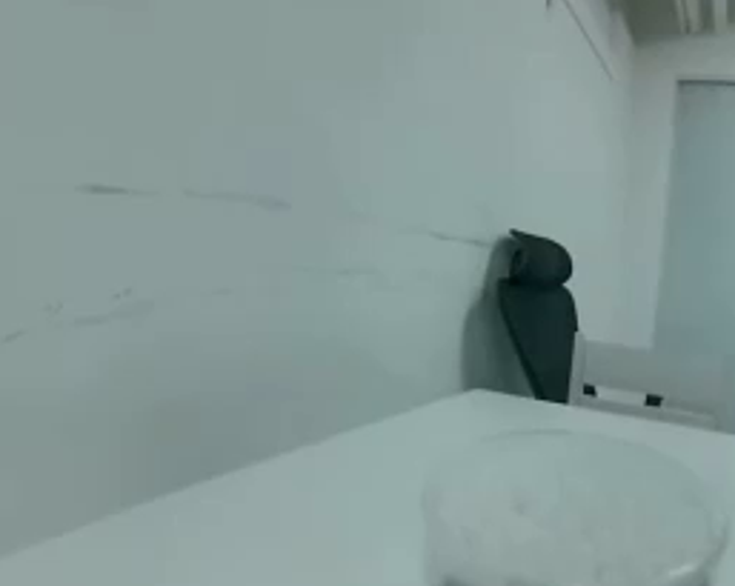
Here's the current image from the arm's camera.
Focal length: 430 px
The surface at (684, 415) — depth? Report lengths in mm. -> 666 mm or so.
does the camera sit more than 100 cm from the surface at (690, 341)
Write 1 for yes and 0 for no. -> 1
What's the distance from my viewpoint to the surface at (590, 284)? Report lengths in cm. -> Estimated at 192.6 cm.
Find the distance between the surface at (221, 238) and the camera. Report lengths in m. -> Approximately 0.711 m.
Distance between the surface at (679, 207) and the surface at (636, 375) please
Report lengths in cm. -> Looks like 200.4 cm.
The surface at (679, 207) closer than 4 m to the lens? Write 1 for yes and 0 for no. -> 1
